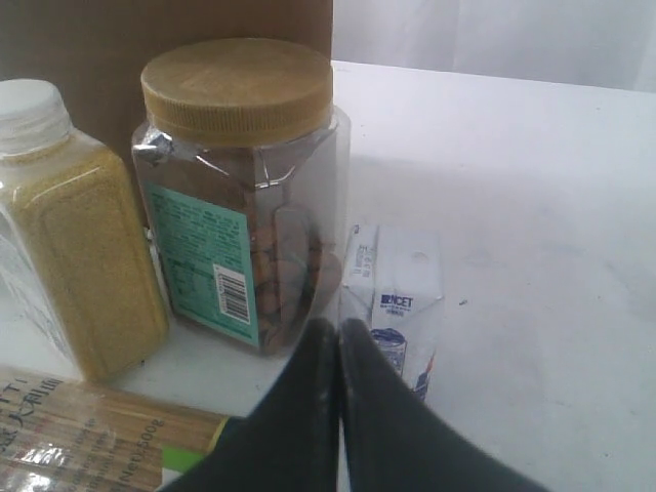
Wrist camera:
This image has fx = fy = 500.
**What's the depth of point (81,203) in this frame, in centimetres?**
Close to 23.0 centimetres.

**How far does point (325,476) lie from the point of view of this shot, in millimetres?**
It's about 63 millimetres away.

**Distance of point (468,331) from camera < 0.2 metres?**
no

